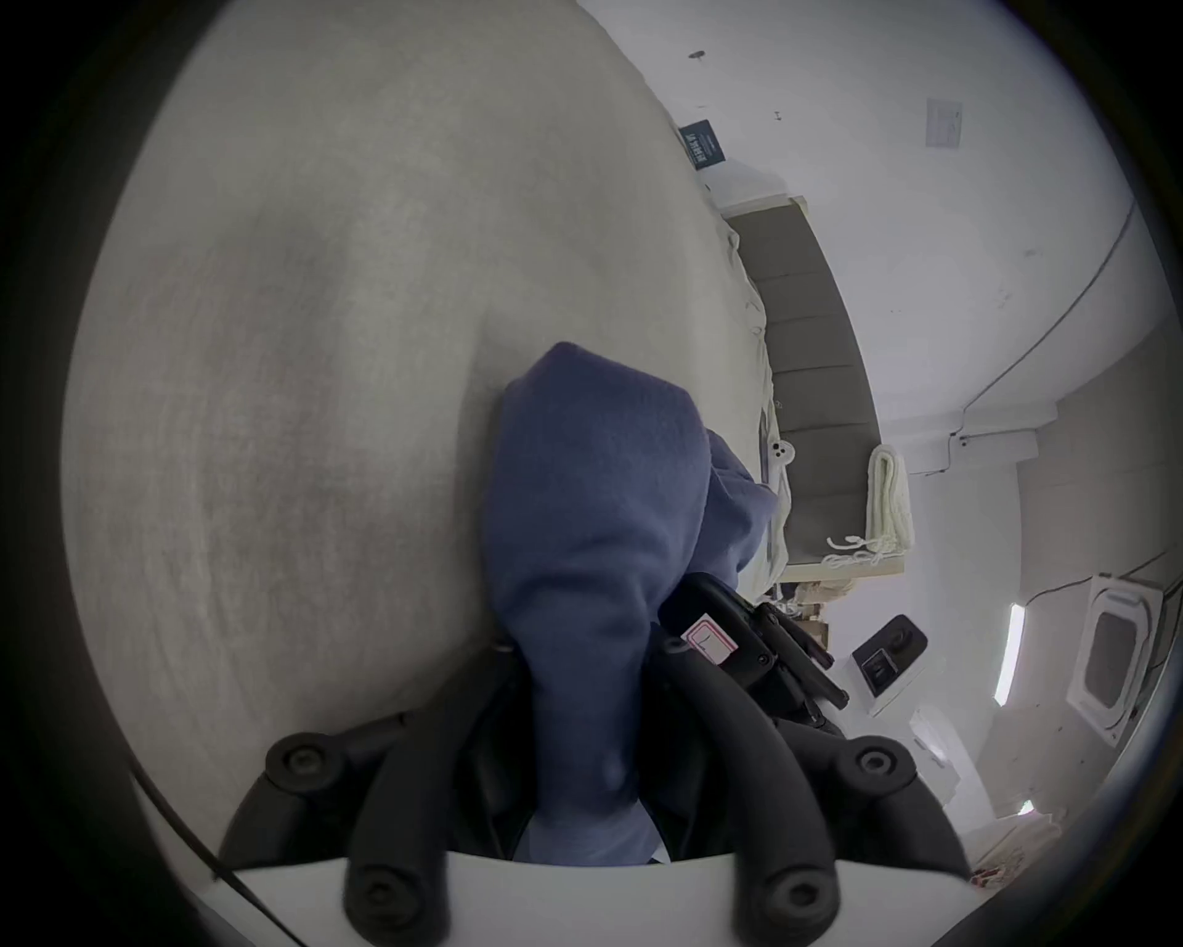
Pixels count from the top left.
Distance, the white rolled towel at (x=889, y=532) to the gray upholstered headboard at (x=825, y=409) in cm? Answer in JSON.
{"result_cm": 33.1}
